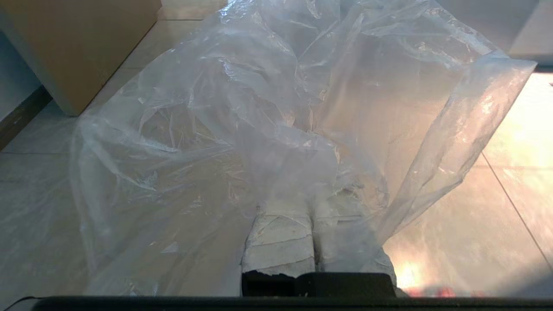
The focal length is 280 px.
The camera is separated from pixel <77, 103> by 113.8cm.
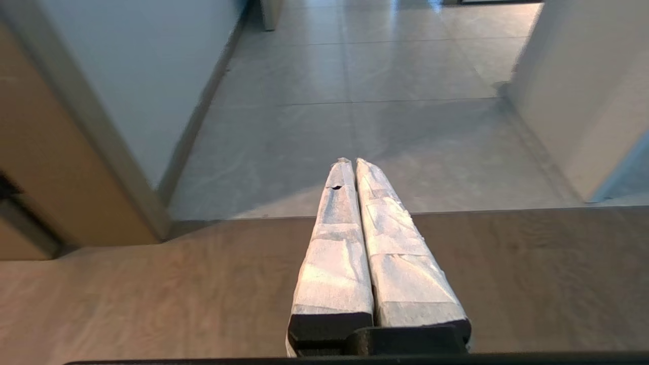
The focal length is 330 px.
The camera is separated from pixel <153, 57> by 95.6cm.
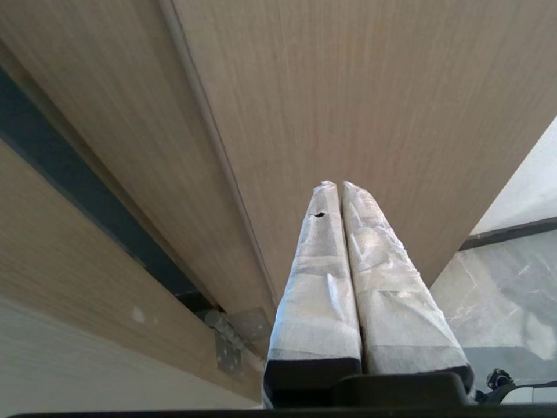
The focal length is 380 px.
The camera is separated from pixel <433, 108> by 19.1cm.
